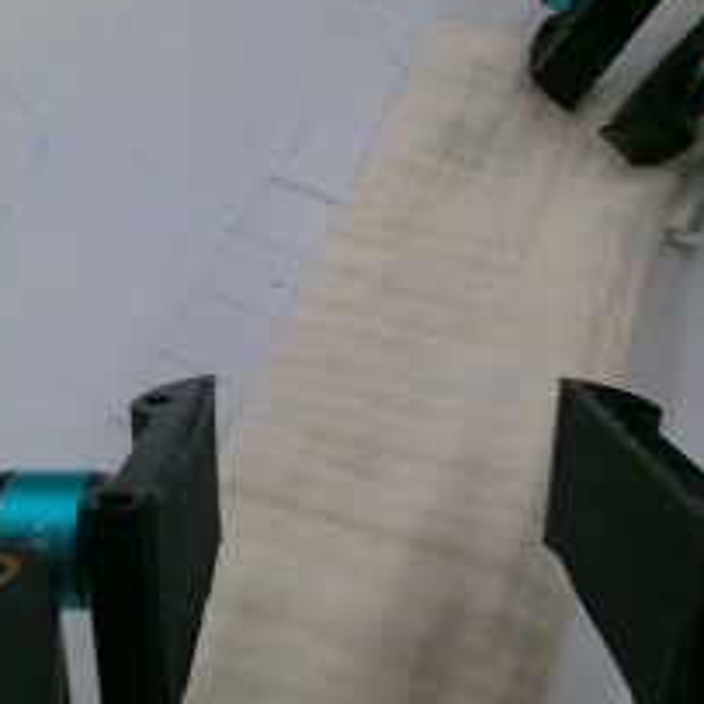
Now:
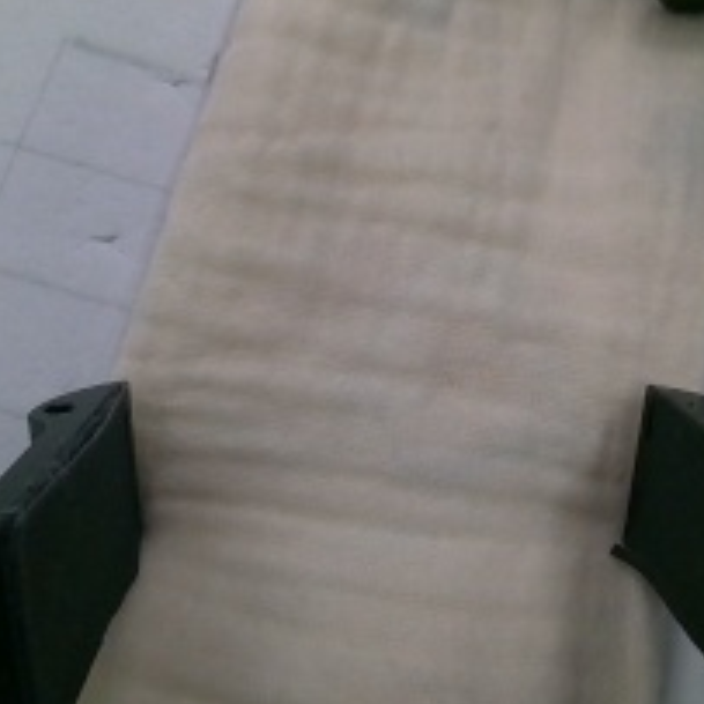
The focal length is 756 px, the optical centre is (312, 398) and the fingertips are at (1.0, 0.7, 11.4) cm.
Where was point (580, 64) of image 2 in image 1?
[562, 194]
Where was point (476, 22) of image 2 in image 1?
[499, 168]
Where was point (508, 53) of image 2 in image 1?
[517, 184]
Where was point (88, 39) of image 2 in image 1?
[278, 178]
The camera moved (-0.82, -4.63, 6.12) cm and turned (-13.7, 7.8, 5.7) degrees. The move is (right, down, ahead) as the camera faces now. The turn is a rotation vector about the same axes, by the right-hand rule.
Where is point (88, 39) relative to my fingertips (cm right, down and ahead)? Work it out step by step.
Match in image 1: (278, 178)
Lens distortion: small
With the camera's turn undone = (278, 178) rotated by (13.7, -7.8, -5.7) degrees = (129, -33)
Parallax in y = -33 - 39 = -72 px
Pixels from centre = -33 - 398 = -431 px
Depth = (focal length * move down - pixels from centre * move ahead) / parallax = (756 * (-4.63) - (-431) * 6.12) / (-72) = (-3500.28 - (-2637.72)) / (-72) = -862.56 / (-72) = 12.0 cm
Right of the camera = (x - centre x) * depth / focal length = (88 - 312) * 12.0 / 756 = -3.6 cm
Down from the camera = (y - centre y) * depth / focal length = (39 - 398) * 12.0 / 756 = -5.7 cm
Offset = (right, down, depth) - fingertips = (-3.6, -5.7, 12.0) - (1.0, 0.7, 11.4) = (-4.6, -6.4, 0.6) cm
Between the fingers? no
